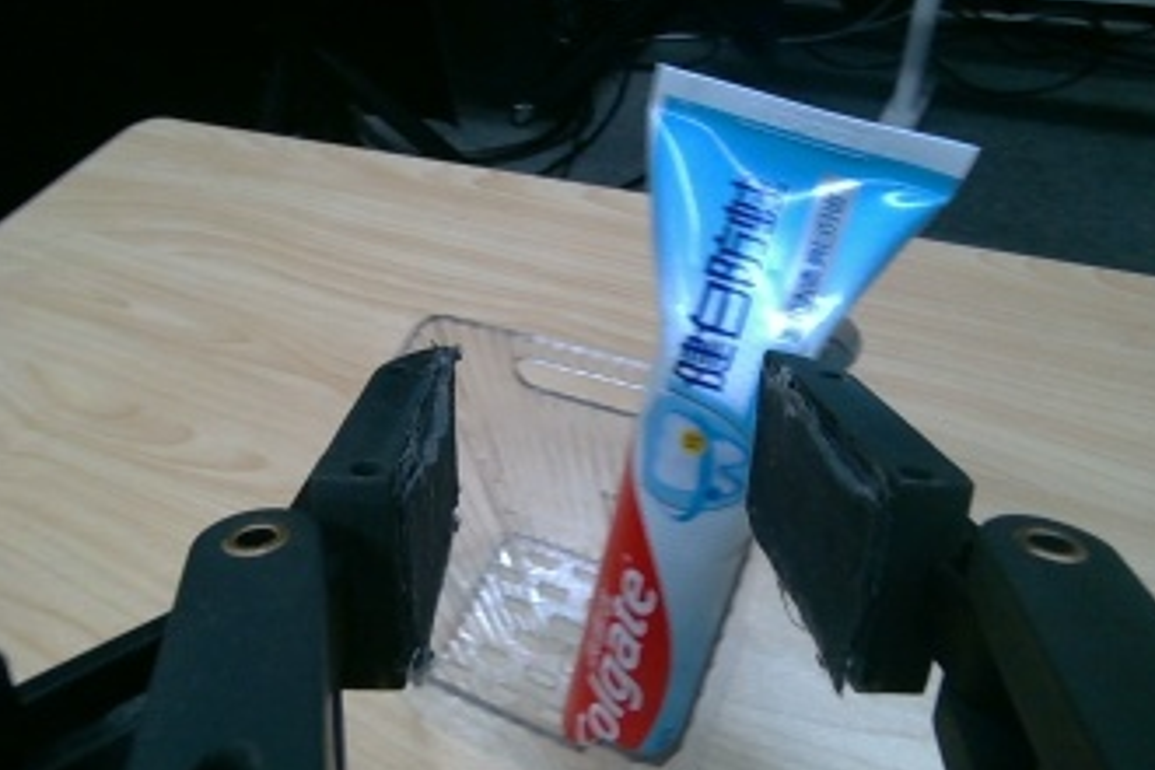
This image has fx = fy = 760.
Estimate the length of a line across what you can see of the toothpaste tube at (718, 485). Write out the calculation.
Actual span ≈ 14.7 cm
Opposite edges: (647, 757), (816, 113)
Apparent span = sqrt((816 - 647)^2 + (757 - 113)^2) = 666 px
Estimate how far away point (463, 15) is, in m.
1.487
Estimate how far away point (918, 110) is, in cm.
143.3
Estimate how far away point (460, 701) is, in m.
0.185
